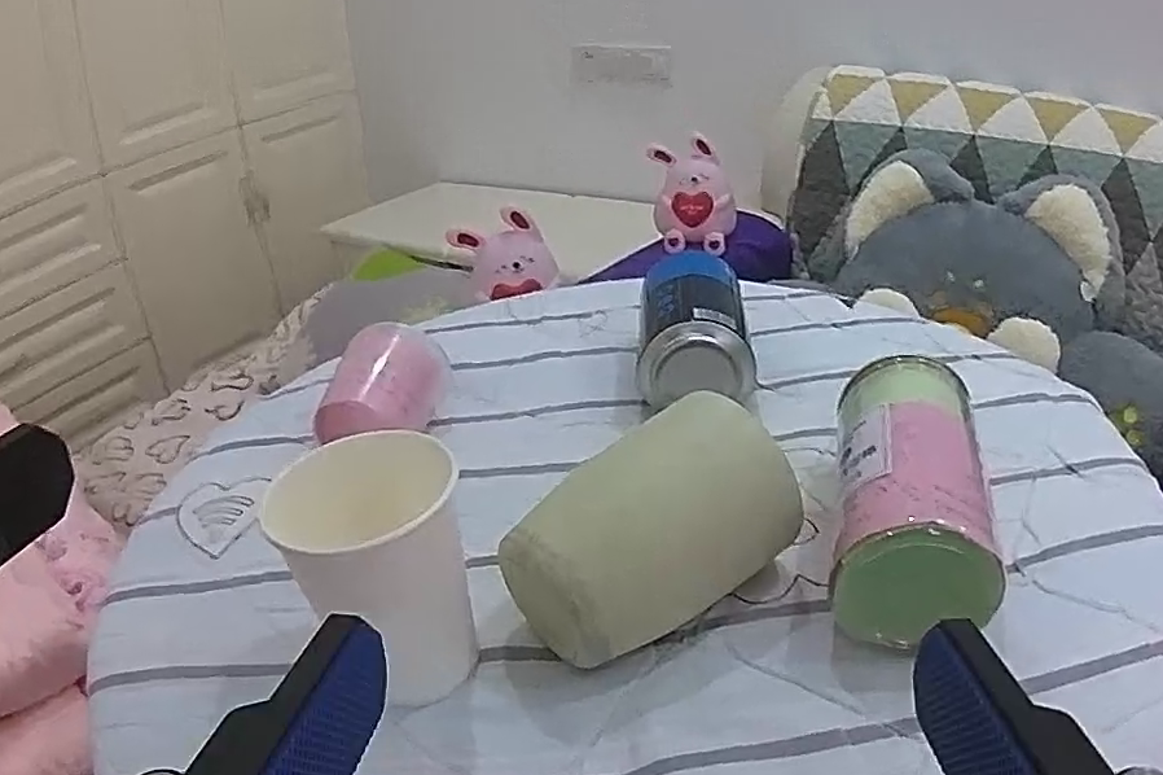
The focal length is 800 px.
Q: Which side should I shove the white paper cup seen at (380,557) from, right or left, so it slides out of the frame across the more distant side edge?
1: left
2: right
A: 1
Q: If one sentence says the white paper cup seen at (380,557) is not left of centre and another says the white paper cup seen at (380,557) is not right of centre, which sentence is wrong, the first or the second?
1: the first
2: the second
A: 1
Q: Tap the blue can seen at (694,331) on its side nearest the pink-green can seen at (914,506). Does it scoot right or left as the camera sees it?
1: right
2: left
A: 2
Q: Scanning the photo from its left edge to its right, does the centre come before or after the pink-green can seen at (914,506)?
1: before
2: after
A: 1
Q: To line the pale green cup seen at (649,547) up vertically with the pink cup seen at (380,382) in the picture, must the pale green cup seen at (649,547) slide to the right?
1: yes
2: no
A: 2
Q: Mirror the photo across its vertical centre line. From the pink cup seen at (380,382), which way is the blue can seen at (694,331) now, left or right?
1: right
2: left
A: 2
